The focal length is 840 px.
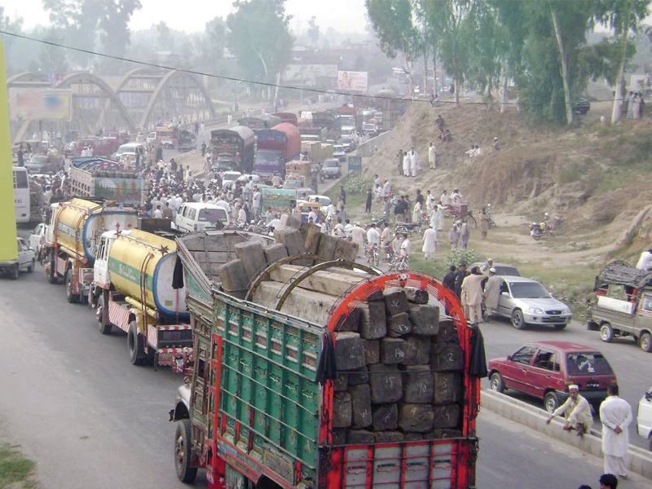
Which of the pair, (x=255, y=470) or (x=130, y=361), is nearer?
(x=255, y=470)

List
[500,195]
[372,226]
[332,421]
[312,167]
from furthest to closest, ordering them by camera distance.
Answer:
[312,167] > [500,195] > [372,226] > [332,421]

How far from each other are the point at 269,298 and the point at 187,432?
2667 mm

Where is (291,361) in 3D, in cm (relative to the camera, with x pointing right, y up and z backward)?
(-33, -111, -800)

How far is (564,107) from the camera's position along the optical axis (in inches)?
1623

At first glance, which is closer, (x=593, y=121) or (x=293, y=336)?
(x=293, y=336)

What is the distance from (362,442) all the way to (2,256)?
367 cm

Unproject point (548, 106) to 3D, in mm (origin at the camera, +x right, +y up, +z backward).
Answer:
(11030, 6836, -41625)

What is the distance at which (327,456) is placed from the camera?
743cm

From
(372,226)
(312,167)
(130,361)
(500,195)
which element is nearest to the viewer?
(130,361)

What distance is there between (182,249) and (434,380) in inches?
202

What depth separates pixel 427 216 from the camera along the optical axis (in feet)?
120

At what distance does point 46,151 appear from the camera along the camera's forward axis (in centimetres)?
6419

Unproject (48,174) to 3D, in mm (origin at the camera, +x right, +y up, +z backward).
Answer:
(-17278, 4389, -52375)

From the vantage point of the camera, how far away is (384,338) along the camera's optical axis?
7781 millimetres

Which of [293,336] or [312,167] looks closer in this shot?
[293,336]

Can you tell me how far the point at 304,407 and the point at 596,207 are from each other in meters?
27.5

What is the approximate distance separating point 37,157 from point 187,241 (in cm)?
4548

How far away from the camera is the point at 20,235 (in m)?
34.0

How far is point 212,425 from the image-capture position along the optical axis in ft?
32.1

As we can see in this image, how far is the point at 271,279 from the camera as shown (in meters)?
9.66

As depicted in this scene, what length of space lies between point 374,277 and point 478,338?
4.03ft

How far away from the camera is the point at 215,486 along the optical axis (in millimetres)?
9672
